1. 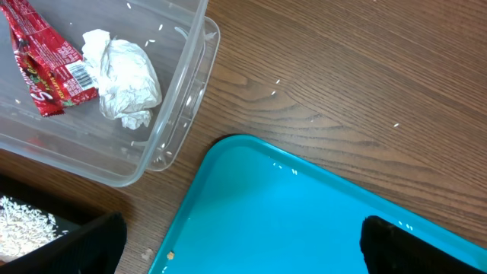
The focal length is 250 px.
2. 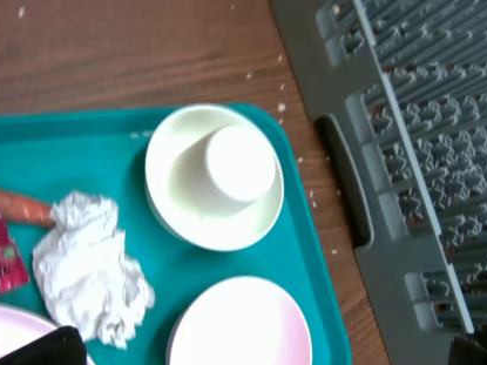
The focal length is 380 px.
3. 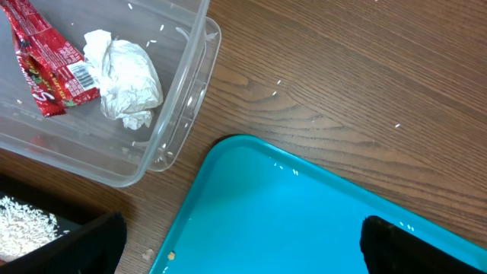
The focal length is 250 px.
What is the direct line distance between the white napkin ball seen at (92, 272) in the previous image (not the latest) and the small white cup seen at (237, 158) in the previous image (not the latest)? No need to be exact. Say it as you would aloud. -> one hundred twenty-seven millimetres
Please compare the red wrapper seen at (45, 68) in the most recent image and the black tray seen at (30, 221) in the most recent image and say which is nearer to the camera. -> the red wrapper
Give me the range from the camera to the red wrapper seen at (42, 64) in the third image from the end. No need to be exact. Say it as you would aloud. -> two hundred thirty-three millimetres
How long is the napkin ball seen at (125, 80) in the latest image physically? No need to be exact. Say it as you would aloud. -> one hundred three millimetres
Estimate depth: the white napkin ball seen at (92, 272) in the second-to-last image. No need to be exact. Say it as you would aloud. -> two hundred fifty-nine millimetres
